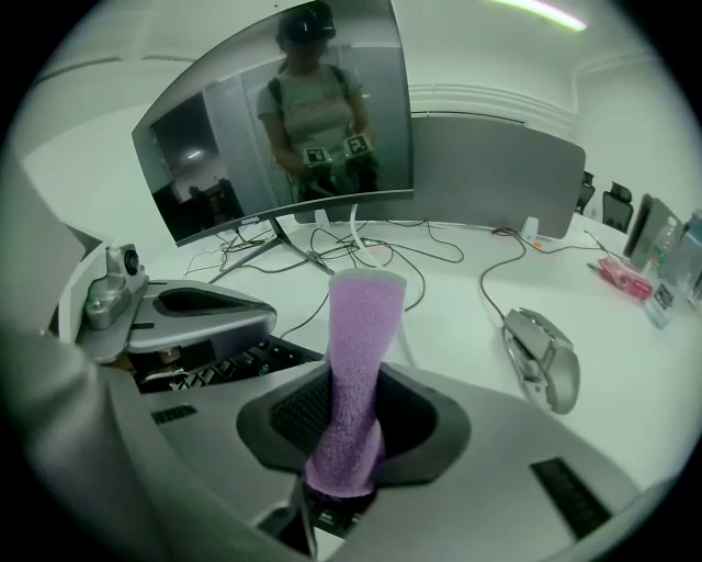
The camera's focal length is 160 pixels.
For this image, determine the depth of the purple cloth. Give it in centimeters. Number only.
9.6

